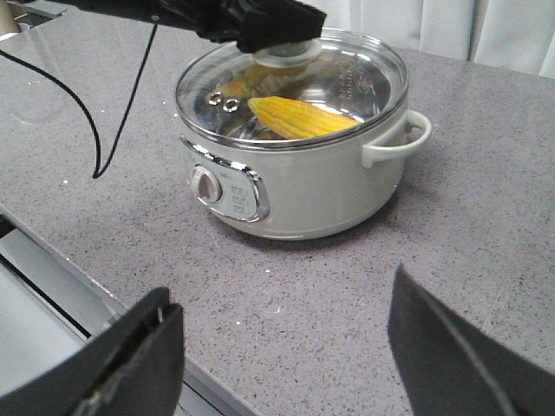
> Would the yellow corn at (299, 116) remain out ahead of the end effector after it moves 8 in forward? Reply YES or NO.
YES
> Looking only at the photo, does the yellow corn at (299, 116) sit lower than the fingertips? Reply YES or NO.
NO
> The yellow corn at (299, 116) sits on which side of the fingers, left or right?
right
